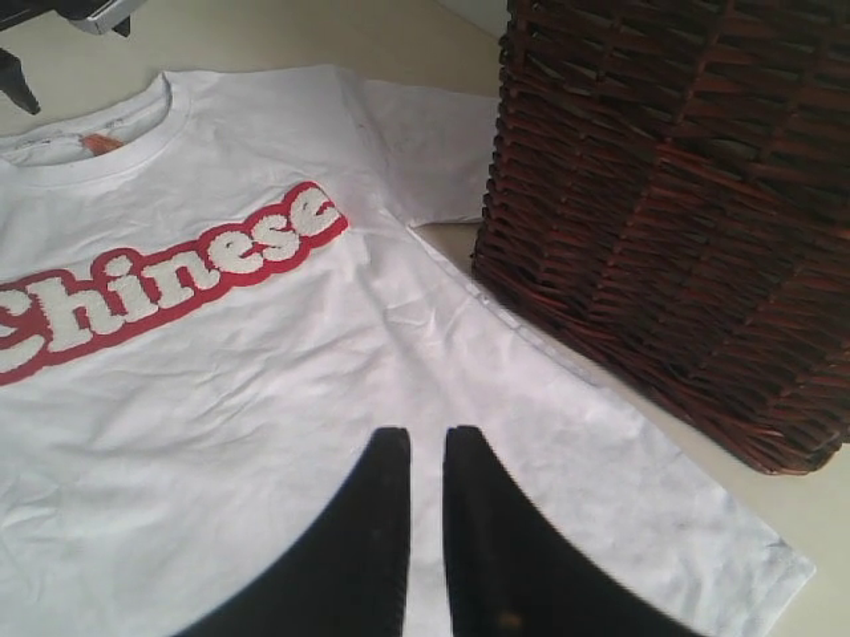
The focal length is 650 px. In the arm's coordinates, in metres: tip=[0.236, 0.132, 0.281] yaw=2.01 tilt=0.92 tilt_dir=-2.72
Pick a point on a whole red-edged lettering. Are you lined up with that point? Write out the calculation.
Whole red-edged lettering: at (161, 272)
Spot straight below the gripper: (398, 636)
Error right in the picture ≈ -0.189 m
Error up in the picture ≈ 0.247 m
Picture right, in the arm's axes = (cos(yaw), sin(yaw)) = (cos(2.01), sin(2.01)) = (-0.425, 0.905)
Picture up, in the arm's axes = (-sin(yaw), cos(yaw)) = (-0.905, -0.425)
Move = error right × picture right + error up × picture up = -0.189 × (-0.425, 0.905) + 0.247 × (-0.905, -0.425) = (-0.143, -0.276) m
Target = tip + move = (0.236, 0.132) + (-0.143, -0.276) = (0.093, -0.144) m
Distance to move = √((-0.143)² + (-0.276)²) = 0.311 m
Lined up (within 0.02 m)? 0.311 ≥ 0.02, so no
